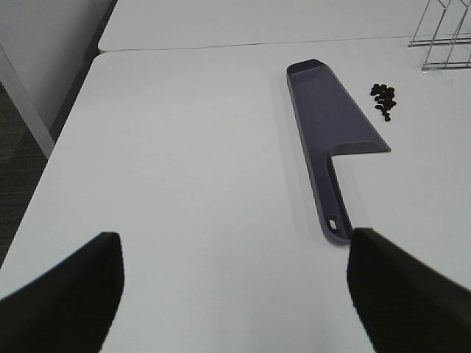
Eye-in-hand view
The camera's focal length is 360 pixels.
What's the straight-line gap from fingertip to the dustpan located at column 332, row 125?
42.4 centimeters

